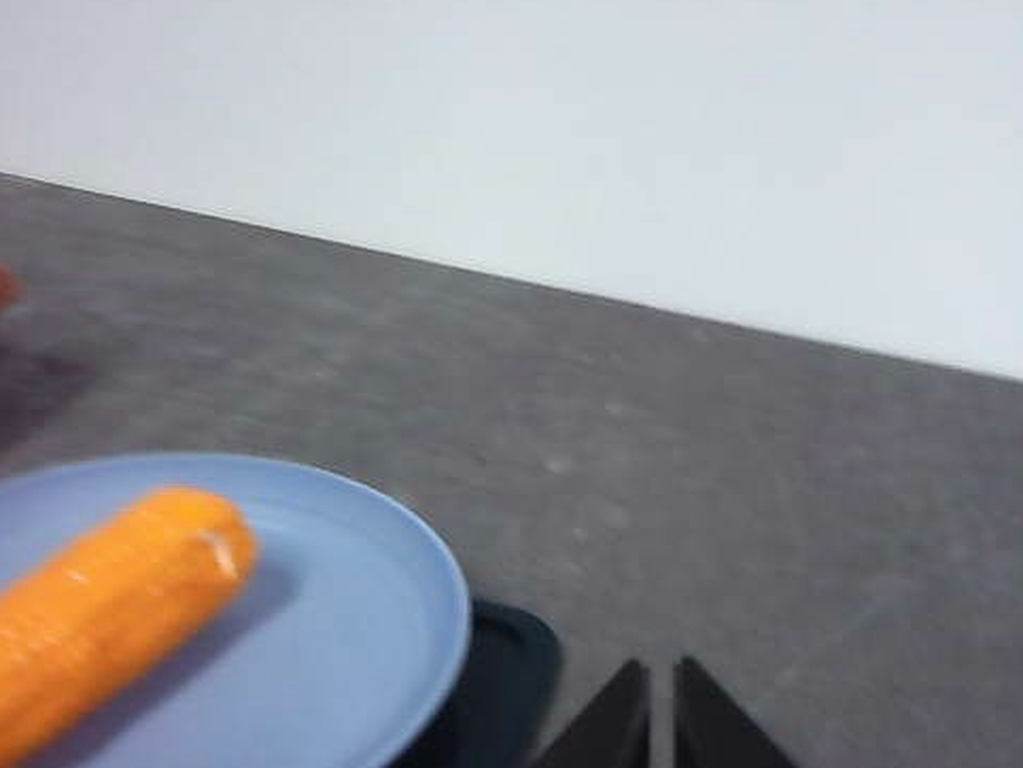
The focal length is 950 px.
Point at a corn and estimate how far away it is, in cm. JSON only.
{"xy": [109, 607], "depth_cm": 28.4}
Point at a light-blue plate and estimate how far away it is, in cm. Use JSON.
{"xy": [330, 662], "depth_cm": 33.3}
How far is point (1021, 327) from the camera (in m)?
0.707
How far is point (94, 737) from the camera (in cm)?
28.9
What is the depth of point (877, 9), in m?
0.624
